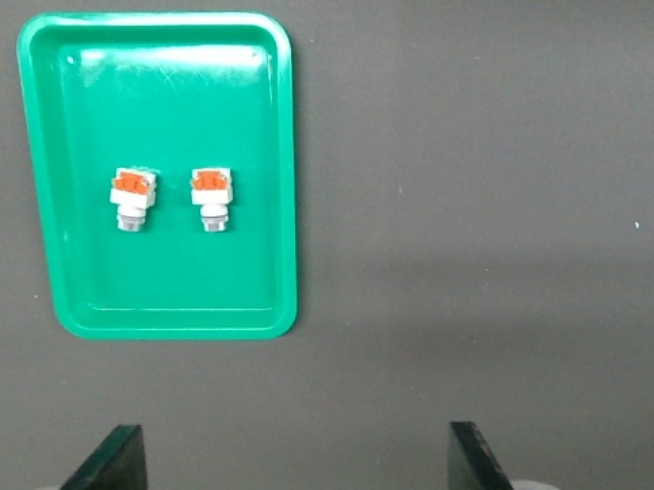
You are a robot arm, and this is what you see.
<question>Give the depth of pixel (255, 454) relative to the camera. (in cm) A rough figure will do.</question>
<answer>It's about 64 cm away.</answer>
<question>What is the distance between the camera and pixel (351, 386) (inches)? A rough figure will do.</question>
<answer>Pixel (351, 386) sits about 24 in away.</answer>
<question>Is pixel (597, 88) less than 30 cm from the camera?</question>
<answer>no</answer>
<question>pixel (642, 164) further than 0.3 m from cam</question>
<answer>yes</answer>
